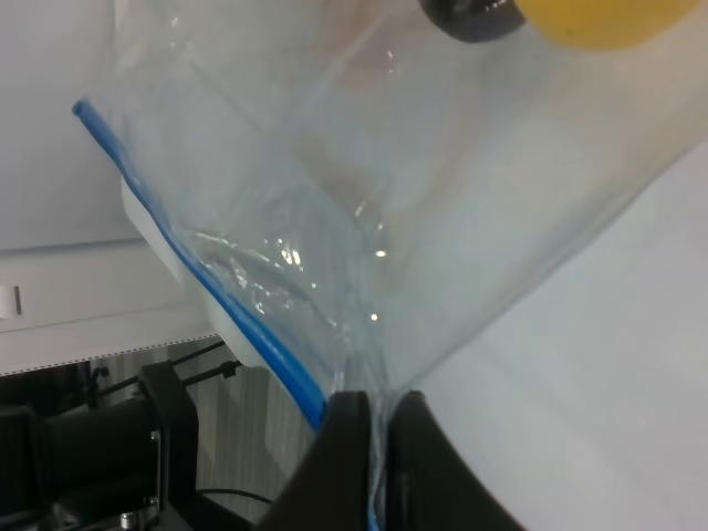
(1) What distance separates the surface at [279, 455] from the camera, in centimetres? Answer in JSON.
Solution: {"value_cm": 233.9}
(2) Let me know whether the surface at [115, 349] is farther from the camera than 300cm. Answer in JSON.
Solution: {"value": false}
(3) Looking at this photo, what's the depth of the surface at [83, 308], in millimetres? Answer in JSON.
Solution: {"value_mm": 1426}
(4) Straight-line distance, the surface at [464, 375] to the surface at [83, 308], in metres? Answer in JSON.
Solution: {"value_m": 1.271}
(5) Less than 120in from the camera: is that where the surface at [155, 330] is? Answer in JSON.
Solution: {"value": true}
